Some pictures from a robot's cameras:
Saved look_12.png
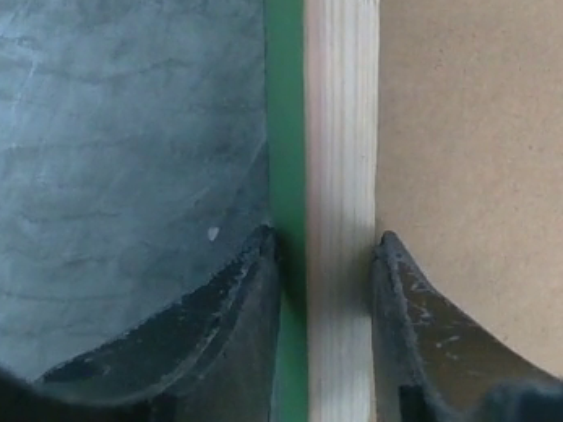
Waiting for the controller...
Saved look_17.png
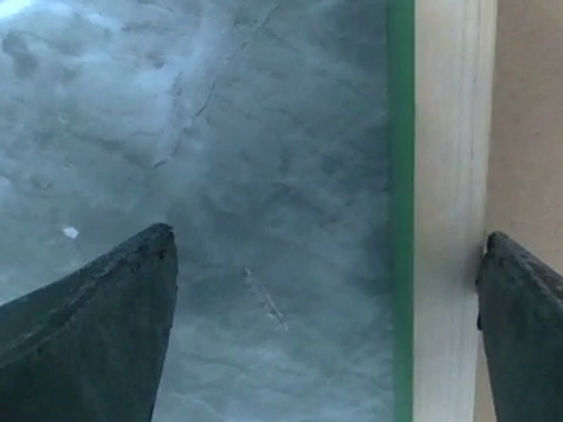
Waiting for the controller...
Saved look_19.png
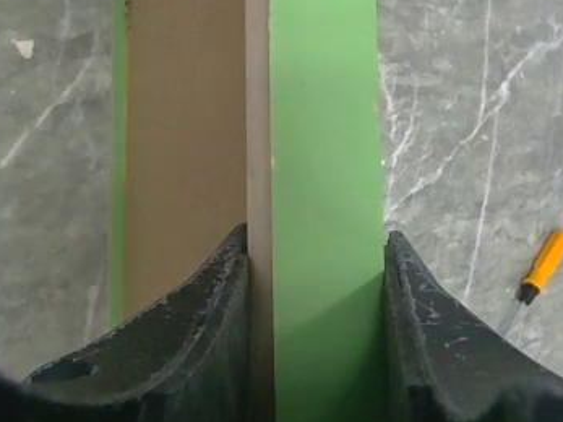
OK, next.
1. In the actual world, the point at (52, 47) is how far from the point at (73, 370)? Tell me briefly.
37 centimeters
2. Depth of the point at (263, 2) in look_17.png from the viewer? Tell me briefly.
That's 13 centimeters.
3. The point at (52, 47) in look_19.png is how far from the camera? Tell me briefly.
Roughly 42 centimeters from the viewpoint.
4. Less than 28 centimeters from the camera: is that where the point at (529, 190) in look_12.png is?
Yes.
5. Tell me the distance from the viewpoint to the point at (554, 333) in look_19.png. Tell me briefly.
About 64 centimeters.
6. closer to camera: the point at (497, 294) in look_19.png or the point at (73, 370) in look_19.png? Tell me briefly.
The closer one is the point at (73, 370) in look_19.png.
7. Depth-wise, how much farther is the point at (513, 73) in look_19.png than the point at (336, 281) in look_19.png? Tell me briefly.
51 centimeters farther.
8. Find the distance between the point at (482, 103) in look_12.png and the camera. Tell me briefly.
Close to 16 centimeters.
